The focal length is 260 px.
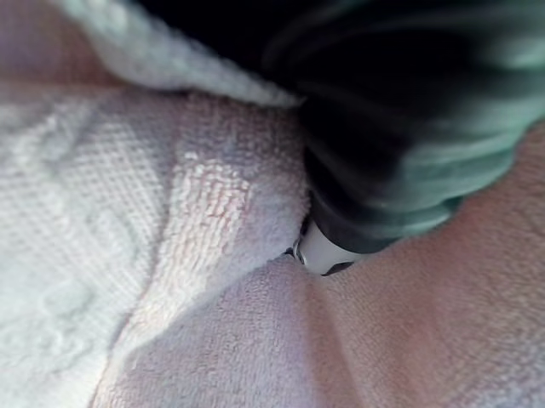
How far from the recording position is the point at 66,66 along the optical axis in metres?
0.065

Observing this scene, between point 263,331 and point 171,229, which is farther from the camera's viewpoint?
point 263,331

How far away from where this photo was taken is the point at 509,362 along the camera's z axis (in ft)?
0.284

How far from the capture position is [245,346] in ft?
0.333

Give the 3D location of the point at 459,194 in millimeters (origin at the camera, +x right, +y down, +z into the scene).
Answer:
(51, -5, 73)

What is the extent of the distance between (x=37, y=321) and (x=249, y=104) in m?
0.099

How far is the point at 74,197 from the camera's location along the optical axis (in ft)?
0.216

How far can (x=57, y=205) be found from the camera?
2.58 inches

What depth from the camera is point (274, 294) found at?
0.104 m

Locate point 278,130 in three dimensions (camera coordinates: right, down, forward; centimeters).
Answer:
(0.0, -2.6, 8.0)

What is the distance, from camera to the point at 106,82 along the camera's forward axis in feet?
0.220

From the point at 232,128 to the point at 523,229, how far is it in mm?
102

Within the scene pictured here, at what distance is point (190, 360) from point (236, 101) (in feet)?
0.319

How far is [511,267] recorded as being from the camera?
0.087 metres

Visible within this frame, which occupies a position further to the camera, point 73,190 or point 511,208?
point 511,208

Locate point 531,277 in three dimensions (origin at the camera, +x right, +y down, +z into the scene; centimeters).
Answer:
(8.3, 2.1, 8.4)

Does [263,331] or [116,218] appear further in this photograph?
[263,331]

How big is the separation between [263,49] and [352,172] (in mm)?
38

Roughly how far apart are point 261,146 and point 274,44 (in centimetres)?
2.6

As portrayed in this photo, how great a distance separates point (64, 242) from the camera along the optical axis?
7.1 centimetres
